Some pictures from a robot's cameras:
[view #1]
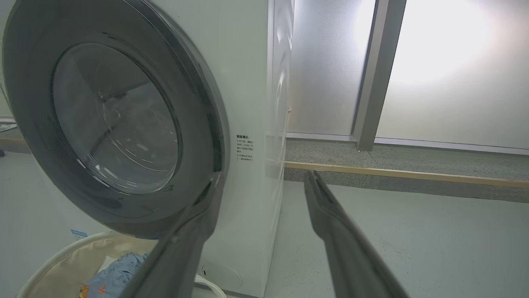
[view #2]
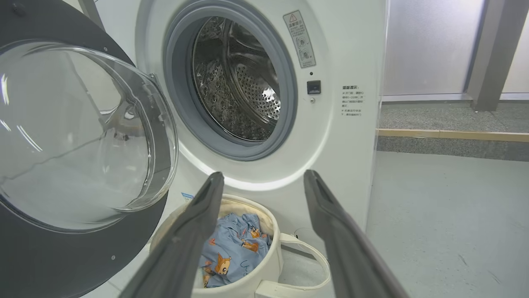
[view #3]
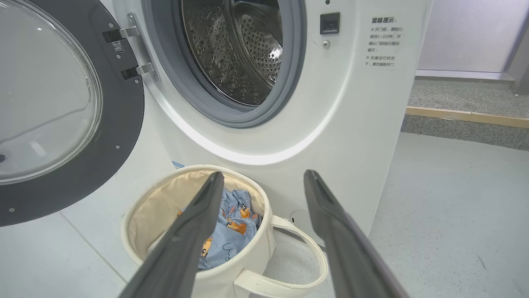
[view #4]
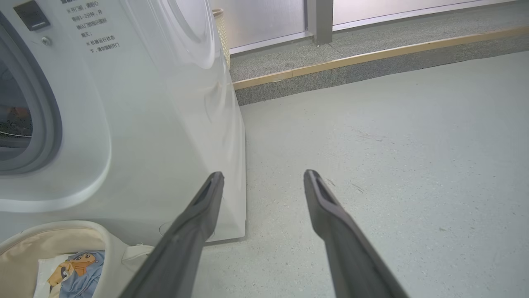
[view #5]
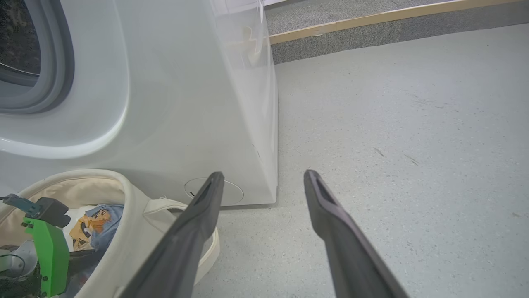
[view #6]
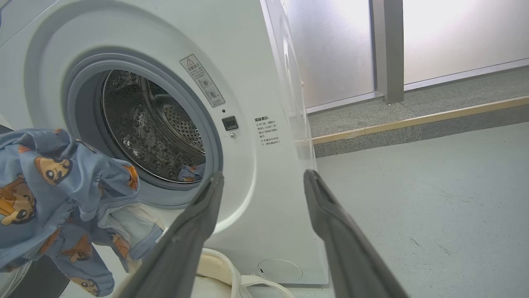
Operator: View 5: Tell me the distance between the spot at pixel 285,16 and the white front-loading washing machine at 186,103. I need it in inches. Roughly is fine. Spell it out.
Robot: thirty-two inches
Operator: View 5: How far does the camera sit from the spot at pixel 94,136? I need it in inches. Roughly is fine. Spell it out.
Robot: twelve inches
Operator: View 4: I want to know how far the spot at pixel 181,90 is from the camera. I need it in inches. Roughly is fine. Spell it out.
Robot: ten inches
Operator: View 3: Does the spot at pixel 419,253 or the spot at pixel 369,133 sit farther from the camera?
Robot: the spot at pixel 419,253
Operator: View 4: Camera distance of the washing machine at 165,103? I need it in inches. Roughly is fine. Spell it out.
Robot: nine inches
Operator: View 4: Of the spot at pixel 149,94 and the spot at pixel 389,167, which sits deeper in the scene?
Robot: the spot at pixel 389,167
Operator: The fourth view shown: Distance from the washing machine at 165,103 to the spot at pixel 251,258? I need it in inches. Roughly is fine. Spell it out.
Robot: fifteen inches
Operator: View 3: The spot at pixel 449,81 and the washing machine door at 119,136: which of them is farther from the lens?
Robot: the spot at pixel 449,81
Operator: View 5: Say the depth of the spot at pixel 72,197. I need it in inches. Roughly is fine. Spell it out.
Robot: fifteen inches
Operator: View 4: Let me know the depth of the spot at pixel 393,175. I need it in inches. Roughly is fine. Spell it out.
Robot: twenty-two inches
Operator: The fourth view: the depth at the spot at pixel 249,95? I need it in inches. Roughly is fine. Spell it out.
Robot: thirty-seven inches
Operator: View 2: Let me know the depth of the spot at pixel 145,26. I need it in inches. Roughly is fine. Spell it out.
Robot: seventeen inches
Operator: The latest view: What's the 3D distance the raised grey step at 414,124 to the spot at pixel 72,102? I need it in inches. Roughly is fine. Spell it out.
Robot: forty-six inches
